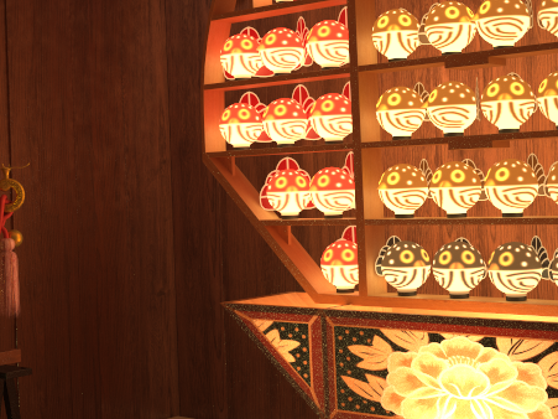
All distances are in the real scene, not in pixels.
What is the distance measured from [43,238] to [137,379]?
29.1 inches

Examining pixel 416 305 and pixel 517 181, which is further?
pixel 416 305

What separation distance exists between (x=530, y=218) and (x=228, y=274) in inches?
69.1

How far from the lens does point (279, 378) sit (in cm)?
421

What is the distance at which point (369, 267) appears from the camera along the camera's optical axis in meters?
3.17

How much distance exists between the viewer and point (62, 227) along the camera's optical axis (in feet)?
13.4

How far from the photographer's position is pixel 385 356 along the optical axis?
298 cm

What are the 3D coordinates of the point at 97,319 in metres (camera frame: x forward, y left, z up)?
(4.21, 0.70, -0.42)

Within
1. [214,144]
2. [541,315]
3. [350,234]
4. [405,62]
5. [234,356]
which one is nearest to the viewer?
[541,315]

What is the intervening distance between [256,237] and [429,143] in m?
1.37

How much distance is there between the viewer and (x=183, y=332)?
452 cm

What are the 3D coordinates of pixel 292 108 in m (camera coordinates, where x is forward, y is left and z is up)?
(3.34, -0.04, 0.31)

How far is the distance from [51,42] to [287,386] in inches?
61.8

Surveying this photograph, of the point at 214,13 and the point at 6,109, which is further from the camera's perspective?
the point at 6,109

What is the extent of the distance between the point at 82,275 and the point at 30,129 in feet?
1.97

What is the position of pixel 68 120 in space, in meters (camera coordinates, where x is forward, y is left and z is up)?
(4.10, 0.80, 0.34)

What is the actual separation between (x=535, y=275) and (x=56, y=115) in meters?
1.98

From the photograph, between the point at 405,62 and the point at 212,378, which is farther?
the point at 212,378

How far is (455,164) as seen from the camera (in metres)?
2.99

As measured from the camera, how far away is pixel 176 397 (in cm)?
454

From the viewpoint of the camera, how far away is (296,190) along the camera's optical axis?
334 cm

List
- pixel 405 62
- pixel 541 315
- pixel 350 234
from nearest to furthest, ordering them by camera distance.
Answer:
pixel 541 315
pixel 405 62
pixel 350 234

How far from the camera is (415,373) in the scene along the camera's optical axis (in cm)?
292
